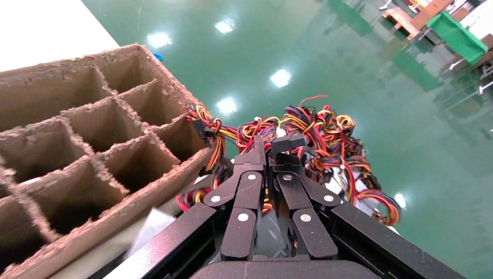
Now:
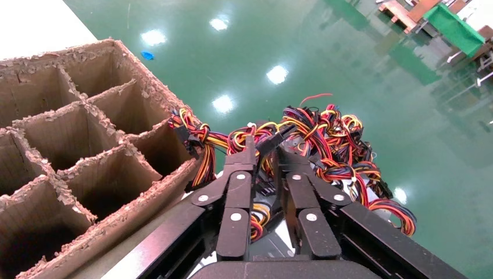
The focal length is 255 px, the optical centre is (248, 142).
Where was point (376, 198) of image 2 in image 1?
[365, 188]
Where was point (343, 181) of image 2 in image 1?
[334, 169]
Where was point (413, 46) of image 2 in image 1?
[415, 53]
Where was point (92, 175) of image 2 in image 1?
[122, 158]
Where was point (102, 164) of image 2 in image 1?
[131, 149]
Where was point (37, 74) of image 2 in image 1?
[77, 73]
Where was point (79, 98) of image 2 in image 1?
[111, 94]
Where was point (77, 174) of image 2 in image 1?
[112, 156]
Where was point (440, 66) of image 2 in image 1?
[443, 73]
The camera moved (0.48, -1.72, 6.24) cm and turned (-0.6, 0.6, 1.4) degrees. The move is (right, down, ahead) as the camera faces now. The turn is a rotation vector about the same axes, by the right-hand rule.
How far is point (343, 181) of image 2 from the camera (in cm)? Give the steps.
Same point in image 1: (334, 169)
Lens distortion: small
With the camera's turn undone = (334, 169) rotated by (0.6, -0.6, -1.4) degrees = (332, 164)
Shift in y = 164 - 181 = -17 px
Pixels from centre = 164 - 142 = 22 px
Depth = (focal length * move down - pixels from centre * move ahead) / shift = (255 * (-1.72) - 22 * 6.24) / (-17) = (-438.6 - 137.28) / (-17) = -575.88 / (-17) = 33.9 cm
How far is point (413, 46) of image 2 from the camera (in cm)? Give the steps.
Same point in image 1: (415, 53)
Lens distortion: small
With the camera's turn undone = (415, 53) rotated by (0.6, -0.6, -1.4) degrees = (410, 47)
Shift in x = 410 - 413 = -3 px, too small to triangulate
Depth ≈ 325.1 cm
